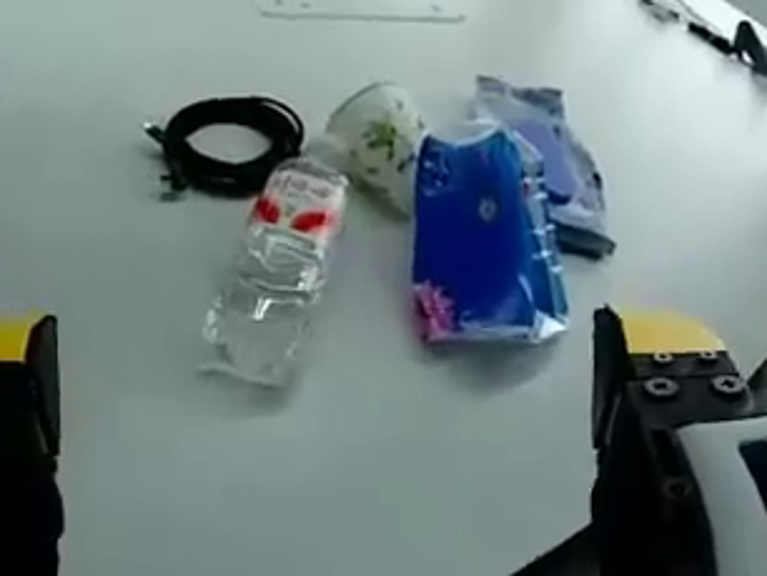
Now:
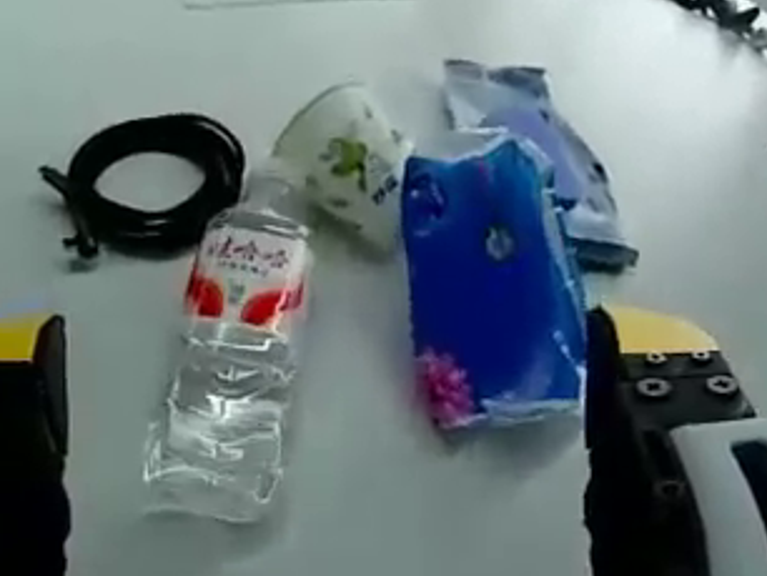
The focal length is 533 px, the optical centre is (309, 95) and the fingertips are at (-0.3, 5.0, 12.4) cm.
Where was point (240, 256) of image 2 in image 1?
[295, 188]
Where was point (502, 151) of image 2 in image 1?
[494, 139]
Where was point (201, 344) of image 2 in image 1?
[254, 255]
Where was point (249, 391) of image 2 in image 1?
[285, 295]
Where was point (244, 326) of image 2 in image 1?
[293, 233]
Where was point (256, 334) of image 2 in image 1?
[302, 238]
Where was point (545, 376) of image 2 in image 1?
[512, 309]
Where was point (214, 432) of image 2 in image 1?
[254, 321]
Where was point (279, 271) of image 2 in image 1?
[323, 200]
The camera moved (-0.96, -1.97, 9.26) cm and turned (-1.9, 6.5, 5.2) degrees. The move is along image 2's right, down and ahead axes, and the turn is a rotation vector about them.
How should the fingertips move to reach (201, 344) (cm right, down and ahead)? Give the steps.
In image 1: (254, 255)
Lens distortion: too large to triangulate
Estimated depth ≈ 17.2 cm
Right of the camera ≈ -3.8 cm
Down from the camera ≈ 8.9 cm
From the fingertips = (right, down, depth) - fingertips = (-3.8, 8.9, 17.2) - (-0.3, 5.0, 12.4) = (-3.5, 3.9, 4.8) cm
Between the fingers? no
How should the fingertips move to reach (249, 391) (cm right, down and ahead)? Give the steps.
In image 1: (285, 295)
Lens distortion: too large to triangulate
Estimated depth ≈ 16.2 cm
Right of the camera ≈ -2.1 cm
Down from the camera ≈ 10.2 cm
From the fingertips = (right, down, depth) - fingertips = (-2.1, 10.2, 16.2) - (-0.3, 5.0, 12.4) = (-1.8, 5.2, 3.8) cm
Between the fingers? no
